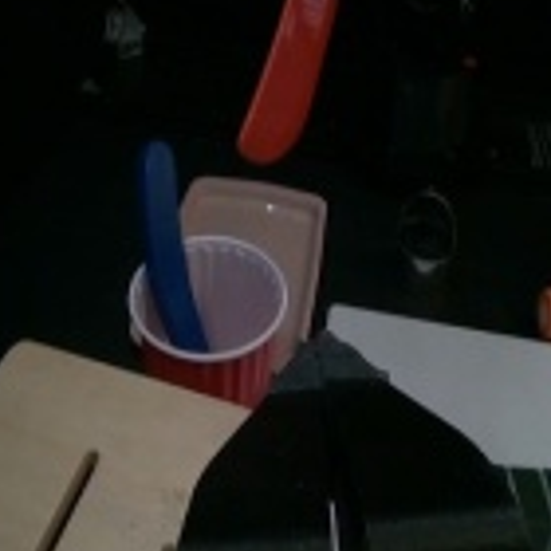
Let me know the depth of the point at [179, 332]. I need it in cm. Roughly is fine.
39
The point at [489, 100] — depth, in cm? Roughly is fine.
83
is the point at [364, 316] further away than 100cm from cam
no
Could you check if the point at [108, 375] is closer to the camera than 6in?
no
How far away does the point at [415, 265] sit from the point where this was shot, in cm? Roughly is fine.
57
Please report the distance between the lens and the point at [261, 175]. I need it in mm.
678
